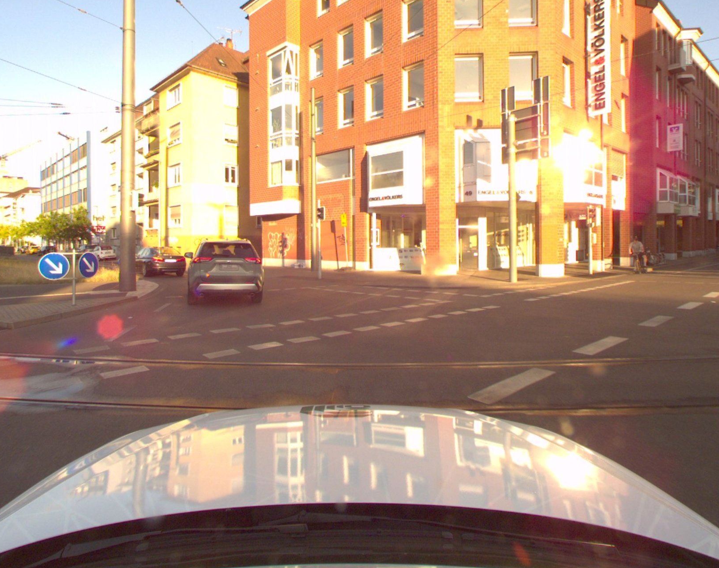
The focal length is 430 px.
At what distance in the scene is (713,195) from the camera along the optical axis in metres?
42.7

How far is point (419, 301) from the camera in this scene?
37.3ft

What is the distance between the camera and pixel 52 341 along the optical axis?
6.46 metres

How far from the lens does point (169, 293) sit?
41.8ft

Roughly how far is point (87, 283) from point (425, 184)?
1464 cm

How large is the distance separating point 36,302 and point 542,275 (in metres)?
18.4

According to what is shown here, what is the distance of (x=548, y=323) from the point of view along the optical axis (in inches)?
321

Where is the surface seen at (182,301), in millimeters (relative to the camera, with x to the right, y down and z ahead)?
(-4562, 433, 10811)

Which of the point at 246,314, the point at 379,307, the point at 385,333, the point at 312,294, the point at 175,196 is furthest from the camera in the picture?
the point at 175,196

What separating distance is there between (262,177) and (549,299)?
64.0 feet

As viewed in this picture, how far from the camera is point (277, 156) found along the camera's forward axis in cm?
2531

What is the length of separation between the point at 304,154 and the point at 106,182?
40.9 m

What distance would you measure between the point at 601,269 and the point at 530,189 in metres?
7.21

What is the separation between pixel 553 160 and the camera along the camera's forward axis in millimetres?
19013

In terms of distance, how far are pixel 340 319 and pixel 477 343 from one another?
291cm

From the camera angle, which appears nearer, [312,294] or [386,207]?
[312,294]

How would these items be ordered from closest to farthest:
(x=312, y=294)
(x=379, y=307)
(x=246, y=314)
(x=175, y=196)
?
(x=246, y=314), (x=379, y=307), (x=312, y=294), (x=175, y=196)

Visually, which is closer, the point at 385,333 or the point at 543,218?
the point at 385,333

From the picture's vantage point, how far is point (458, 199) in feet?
63.8

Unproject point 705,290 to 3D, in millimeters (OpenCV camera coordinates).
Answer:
(10062, 133, 13406)

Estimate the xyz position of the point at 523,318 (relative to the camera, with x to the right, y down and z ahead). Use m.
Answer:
(3.19, 0.63, 8.79)

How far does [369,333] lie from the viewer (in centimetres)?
714

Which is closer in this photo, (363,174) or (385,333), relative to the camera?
(385,333)
